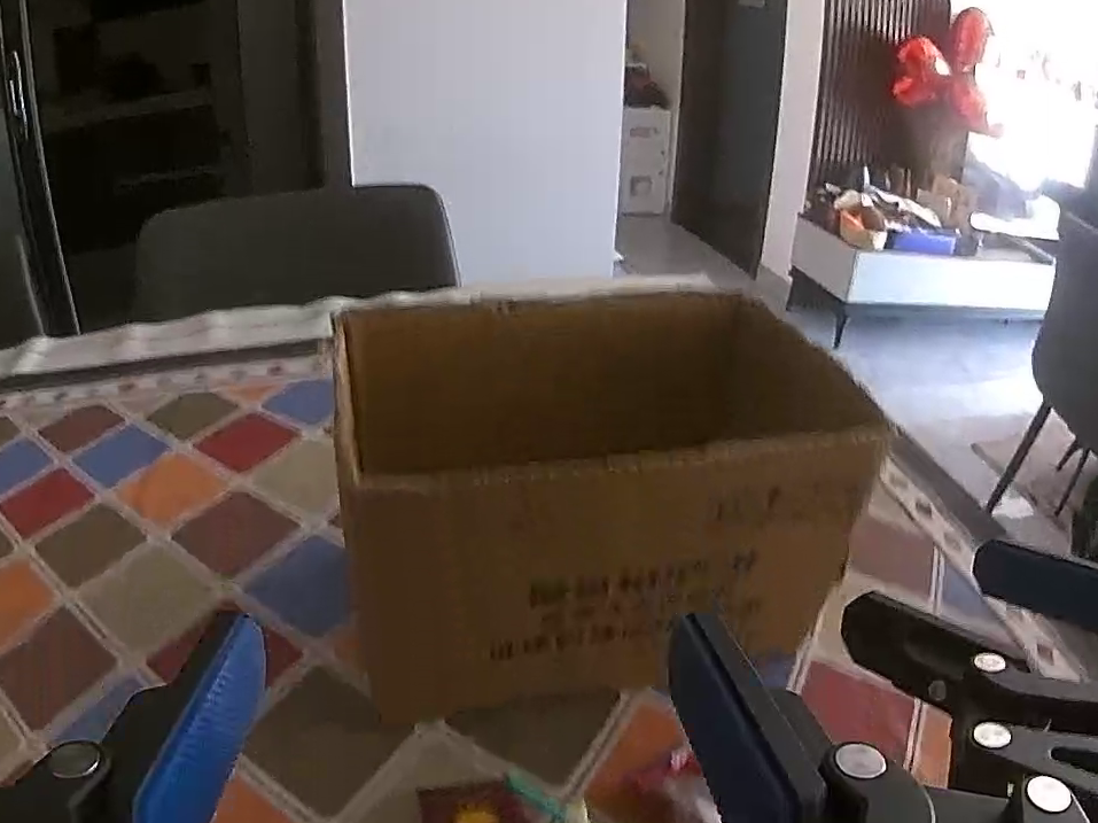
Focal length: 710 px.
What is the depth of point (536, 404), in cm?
38.9
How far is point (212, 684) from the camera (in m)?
0.09
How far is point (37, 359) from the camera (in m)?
0.66
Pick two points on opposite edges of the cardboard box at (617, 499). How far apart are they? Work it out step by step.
True size: about 20.1 cm
Opposite edges: (601, 294), (632, 686)
Apparent size = sqrt((632 - 601)^2 + (686 - 294)^2) = 393 px
